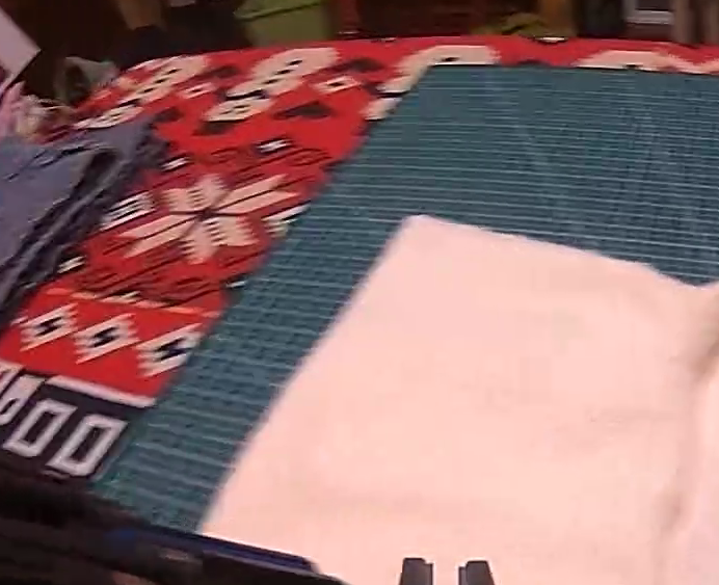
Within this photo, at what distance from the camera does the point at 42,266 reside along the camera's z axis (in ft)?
1.38

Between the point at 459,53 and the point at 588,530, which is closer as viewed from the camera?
the point at 588,530

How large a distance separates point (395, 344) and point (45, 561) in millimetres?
159

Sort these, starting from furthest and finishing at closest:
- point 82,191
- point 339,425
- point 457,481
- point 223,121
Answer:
1. point 223,121
2. point 82,191
3. point 339,425
4. point 457,481

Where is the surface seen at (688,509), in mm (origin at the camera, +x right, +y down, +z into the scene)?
(90, 59, 193)

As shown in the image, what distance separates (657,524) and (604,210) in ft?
0.62

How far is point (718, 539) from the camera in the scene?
0.601ft

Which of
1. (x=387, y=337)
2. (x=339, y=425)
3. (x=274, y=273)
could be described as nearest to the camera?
(x=339, y=425)

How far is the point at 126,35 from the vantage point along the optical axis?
2.62 metres

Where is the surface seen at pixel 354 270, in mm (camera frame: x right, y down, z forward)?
(-2, -10, 348)

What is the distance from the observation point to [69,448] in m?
0.30

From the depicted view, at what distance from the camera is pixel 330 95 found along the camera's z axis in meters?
0.53

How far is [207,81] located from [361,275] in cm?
34.0

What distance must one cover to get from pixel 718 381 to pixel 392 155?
24.9 centimetres

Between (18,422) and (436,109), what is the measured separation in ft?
0.98

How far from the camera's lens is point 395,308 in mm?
267

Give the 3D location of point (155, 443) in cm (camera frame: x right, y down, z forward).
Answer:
(-8.1, 5.7, 29.1)

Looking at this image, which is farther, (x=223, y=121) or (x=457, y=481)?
(x=223, y=121)

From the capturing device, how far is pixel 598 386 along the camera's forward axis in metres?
0.22

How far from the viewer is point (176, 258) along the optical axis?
402mm

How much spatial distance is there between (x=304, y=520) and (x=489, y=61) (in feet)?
1.30

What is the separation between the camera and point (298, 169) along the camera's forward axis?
1.463 feet
